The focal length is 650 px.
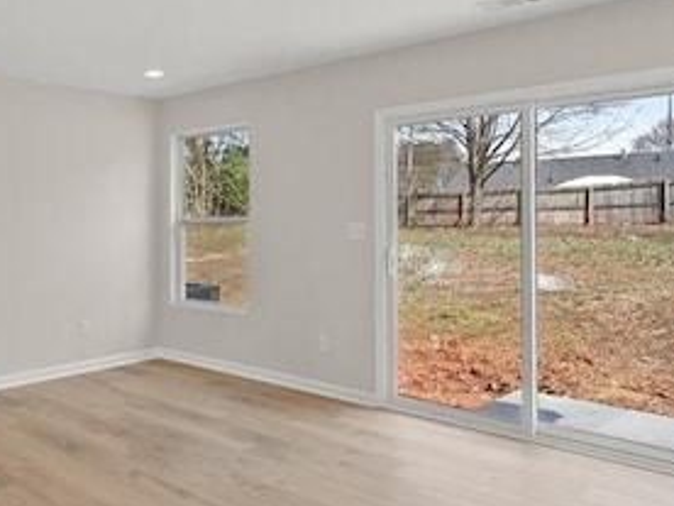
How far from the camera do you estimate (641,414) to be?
4.12m

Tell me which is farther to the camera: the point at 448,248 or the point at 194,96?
the point at 194,96

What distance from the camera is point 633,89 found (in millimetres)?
3933

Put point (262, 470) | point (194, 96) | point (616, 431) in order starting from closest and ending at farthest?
point (262, 470), point (616, 431), point (194, 96)

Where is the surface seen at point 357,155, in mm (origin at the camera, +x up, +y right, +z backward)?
(711, 100, -4836)

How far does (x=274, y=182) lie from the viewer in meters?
5.26

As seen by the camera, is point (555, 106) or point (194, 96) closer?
point (555, 106)

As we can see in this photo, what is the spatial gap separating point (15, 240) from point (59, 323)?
82 centimetres

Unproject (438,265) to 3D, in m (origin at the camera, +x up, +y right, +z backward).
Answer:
(-0.07, 0.60, -4.65)

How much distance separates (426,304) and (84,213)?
2.84 meters

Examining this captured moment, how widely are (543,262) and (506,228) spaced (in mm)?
286

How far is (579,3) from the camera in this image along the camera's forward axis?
3894 mm

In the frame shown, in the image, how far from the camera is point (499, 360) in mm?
4453

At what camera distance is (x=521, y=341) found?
4.34 metres

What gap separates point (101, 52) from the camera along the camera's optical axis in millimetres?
4123

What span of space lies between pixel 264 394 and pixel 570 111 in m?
2.73

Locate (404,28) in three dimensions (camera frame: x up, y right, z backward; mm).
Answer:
(1376, 363, -4123)

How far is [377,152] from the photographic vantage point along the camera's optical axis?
4.73 metres

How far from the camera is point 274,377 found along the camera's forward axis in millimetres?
5296

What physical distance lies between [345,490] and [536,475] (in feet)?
3.32

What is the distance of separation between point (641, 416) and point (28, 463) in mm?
3319

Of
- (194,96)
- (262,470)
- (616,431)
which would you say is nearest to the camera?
(262,470)

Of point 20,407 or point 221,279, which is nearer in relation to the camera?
point 20,407
